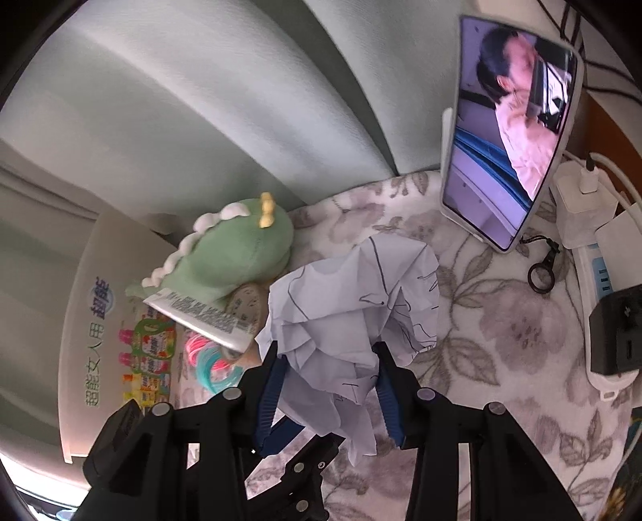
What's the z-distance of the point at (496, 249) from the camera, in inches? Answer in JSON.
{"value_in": 6.4}

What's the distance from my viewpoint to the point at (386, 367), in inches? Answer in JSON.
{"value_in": 3.6}

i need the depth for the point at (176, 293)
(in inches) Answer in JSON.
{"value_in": 9.4}

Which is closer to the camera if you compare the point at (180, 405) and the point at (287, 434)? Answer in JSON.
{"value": "point at (287, 434)"}

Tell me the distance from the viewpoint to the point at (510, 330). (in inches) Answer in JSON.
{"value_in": 5.7}

